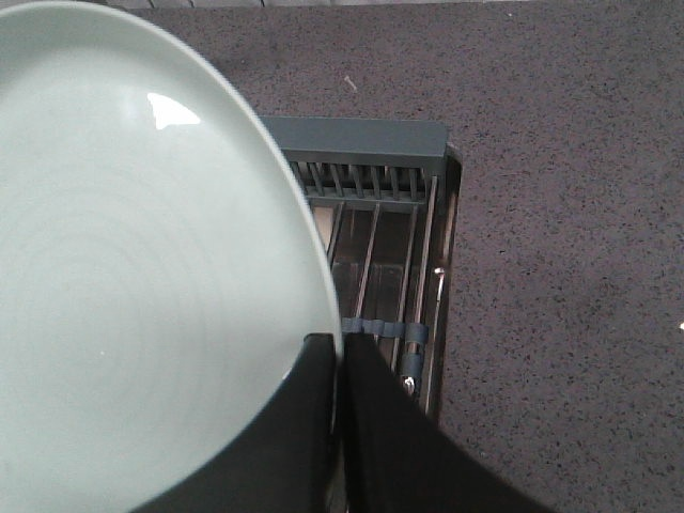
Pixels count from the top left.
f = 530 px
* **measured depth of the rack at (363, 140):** 0.436m
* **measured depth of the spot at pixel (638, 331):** 0.321m
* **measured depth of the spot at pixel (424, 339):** 0.352m
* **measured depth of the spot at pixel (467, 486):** 0.064m
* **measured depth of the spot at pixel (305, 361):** 0.100m
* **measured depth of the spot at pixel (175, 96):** 0.146m
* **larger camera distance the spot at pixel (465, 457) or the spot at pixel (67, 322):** the spot at pixel (67, 322)
